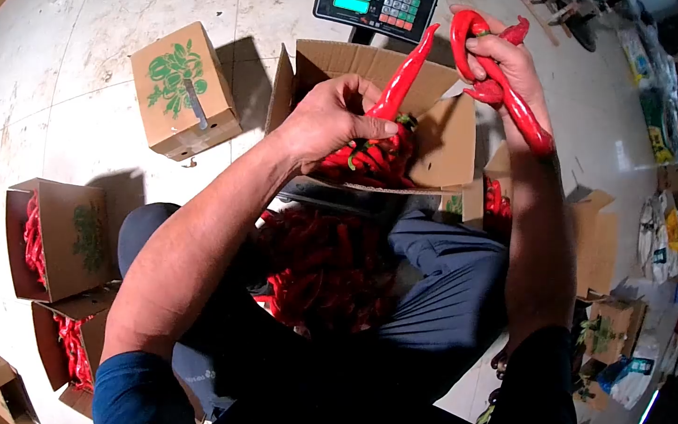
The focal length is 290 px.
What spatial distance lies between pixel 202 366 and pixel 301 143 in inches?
12.23

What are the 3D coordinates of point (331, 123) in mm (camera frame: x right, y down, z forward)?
(-6, -81, 255)

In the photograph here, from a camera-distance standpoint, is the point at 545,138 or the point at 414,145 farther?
the point at 414,145

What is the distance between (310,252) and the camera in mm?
690

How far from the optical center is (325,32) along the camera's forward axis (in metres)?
0.77

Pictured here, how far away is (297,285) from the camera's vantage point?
67.3 centimetres

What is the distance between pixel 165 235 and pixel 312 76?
1.301ft

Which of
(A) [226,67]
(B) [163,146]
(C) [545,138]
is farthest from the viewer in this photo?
(A) [226,67]

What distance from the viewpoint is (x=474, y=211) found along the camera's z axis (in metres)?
0.59

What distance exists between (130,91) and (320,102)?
829mm

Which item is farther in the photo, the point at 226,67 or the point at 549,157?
the point at 226,67

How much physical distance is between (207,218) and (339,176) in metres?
0.36

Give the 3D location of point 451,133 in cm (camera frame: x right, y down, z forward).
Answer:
(20.8, -14.2, 48.7)

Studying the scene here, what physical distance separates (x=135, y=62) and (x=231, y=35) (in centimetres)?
31.5

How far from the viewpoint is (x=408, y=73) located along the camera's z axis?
272 millimetres

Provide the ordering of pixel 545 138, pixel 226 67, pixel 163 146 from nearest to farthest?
pixel 545 138 → pixel 163 146 → pixel 226 67

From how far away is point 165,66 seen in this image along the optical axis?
1.769ft

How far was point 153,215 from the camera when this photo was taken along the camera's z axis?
0.30m

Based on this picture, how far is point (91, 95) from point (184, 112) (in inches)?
19.98

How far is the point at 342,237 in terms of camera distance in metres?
0.69

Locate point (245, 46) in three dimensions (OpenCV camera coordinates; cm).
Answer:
(-27.4, -50.3, 73.6)

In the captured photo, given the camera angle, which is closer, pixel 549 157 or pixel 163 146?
pixel 549 157

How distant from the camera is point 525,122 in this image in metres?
0.23
